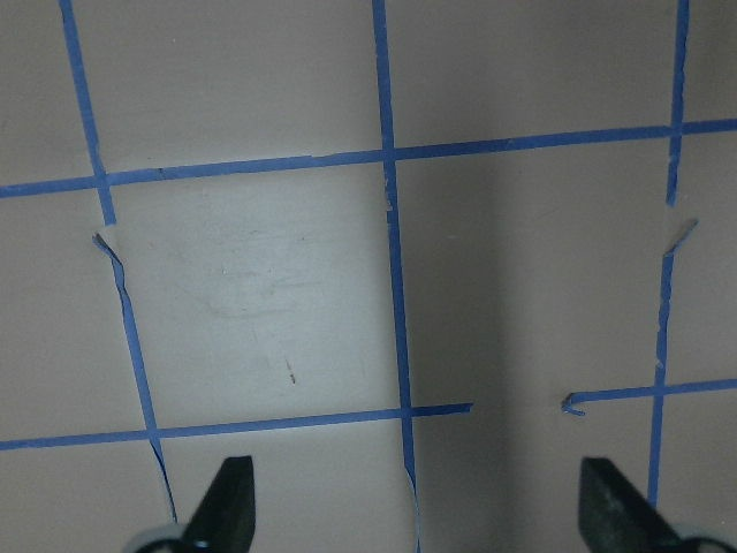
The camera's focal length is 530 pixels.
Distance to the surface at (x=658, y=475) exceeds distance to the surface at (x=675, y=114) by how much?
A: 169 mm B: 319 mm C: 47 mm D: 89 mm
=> D
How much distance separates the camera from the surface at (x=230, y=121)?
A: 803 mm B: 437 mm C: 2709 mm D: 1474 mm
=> B
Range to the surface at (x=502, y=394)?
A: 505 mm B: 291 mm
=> A
